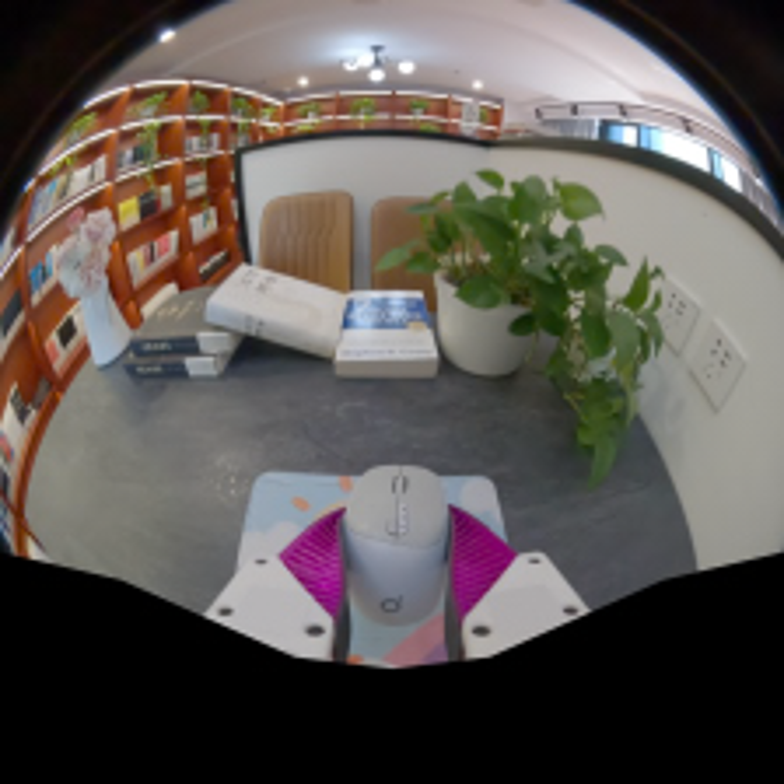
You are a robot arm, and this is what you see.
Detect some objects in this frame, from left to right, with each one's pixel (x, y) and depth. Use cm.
dark gray book: [180, 327], 40.5 cm
white book: [260, 302], 41.4 cm
colorful mouse pad: [281, 505], 27.7 cm
brown wooden chair: [306, 236], 112.6 cm
white book: [386, 334], 44.9 cm
brown wooden chair: [393, 222], 86.6 cm
white flower vase: [481, 341], 38.5 cm
green potted plant: [512, 267], 26.6 cm

